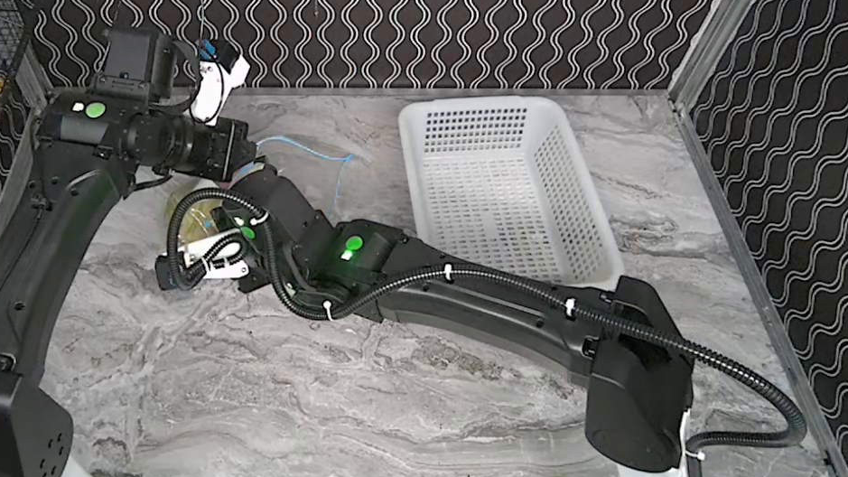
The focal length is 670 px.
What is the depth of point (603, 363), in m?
0.470
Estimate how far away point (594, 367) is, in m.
0.468
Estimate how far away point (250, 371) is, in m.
0.906
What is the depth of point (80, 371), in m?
0.906
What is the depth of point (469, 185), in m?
1.095
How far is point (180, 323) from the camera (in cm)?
95.0
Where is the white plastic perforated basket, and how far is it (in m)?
(501, 184), 1.096 m
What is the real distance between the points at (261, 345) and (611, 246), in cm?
49.5
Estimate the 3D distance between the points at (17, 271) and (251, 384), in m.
0.493
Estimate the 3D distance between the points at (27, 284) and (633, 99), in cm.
108.6
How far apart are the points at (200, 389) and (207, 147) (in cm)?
37.8
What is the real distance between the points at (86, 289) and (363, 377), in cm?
42.1
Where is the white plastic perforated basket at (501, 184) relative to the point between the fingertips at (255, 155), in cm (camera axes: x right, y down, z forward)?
36.9, 4.3, 30.2
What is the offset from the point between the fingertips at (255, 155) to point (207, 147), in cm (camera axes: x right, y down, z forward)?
-3.8, -0.7, -10.3
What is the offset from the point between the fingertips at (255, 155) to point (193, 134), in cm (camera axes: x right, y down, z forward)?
-4.9, -2.0, -11.7
